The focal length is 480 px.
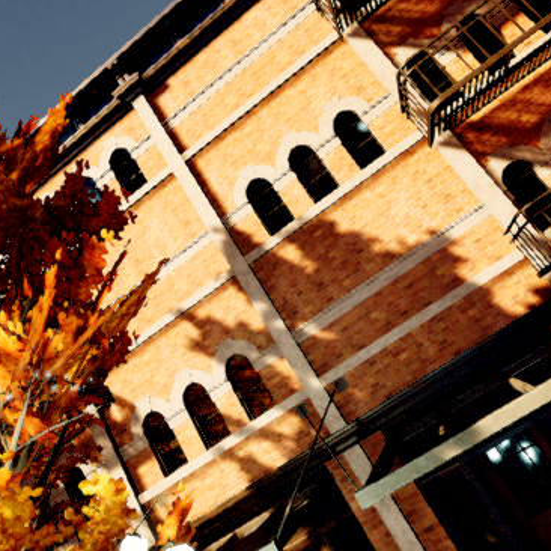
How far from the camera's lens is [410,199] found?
797 cm

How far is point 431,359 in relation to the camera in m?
7.54

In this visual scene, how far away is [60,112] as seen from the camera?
6453 millimetres

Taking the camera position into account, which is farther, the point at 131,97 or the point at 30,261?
the point at 131,97

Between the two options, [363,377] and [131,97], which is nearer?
[363,377]

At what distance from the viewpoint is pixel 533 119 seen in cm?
754

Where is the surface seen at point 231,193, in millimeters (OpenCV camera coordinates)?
(-833, -1550, 9033)

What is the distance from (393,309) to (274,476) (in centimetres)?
334

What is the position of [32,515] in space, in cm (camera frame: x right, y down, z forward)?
(-215, 212, 424)

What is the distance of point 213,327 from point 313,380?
6.93 ft

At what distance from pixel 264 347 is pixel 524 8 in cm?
714

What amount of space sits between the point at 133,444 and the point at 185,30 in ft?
27.1

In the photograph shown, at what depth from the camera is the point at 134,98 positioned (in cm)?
986

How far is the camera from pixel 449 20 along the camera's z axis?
26.8 feet

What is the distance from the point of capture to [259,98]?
9.02 meters

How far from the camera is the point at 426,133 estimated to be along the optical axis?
7607 mm

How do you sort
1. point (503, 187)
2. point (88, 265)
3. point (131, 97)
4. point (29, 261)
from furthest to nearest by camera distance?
point (131, 97) > point (503, 187) > point (29, 261) > point (88, 265)

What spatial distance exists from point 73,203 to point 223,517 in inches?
222

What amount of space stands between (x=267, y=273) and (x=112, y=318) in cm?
320

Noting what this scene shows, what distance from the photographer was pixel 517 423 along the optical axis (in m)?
7.20

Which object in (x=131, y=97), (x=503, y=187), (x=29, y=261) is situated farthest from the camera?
(x=131, y=97)

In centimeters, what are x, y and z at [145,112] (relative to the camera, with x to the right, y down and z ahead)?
(-264, -332, 972)
